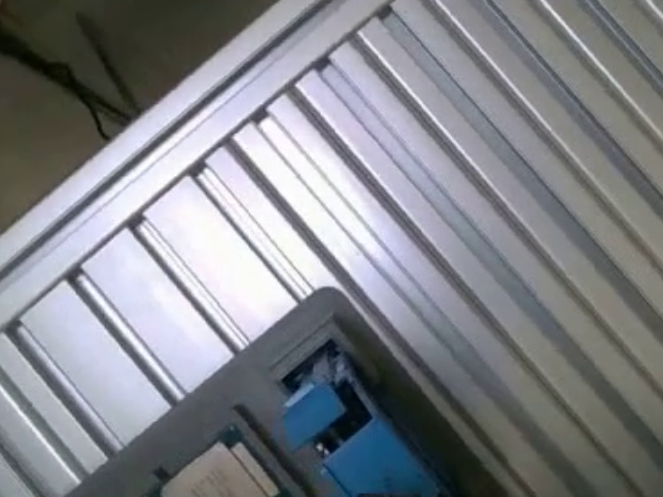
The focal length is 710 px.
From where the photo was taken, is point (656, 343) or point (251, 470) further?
point (656, 343)

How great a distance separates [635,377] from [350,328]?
0.455ft

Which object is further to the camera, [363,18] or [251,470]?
[363,18]

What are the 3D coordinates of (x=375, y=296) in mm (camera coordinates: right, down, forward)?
(21, 23, 341)

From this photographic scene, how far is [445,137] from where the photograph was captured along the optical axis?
346mm

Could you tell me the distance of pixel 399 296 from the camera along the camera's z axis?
1.118 feet

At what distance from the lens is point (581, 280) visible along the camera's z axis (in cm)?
34.0

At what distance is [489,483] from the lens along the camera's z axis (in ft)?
1.095

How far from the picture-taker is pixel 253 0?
1.193 m

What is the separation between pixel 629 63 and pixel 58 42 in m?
1.080

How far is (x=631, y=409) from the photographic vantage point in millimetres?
337

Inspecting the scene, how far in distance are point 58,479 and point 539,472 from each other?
0.755 ft

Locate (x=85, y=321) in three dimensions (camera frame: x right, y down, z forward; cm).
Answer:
(-11.9, 3.5, 34.4)

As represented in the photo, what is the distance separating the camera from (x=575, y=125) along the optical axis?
34.4 centimetres

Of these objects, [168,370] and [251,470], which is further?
[168,370]

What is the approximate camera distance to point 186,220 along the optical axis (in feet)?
1.135

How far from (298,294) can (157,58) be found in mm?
955

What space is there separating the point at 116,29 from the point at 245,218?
3.204 ft

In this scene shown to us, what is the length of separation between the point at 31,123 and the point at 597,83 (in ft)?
3.512

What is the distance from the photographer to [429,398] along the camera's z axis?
0.333m

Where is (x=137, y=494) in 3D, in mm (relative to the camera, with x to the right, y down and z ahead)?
(-89, 113, 326)
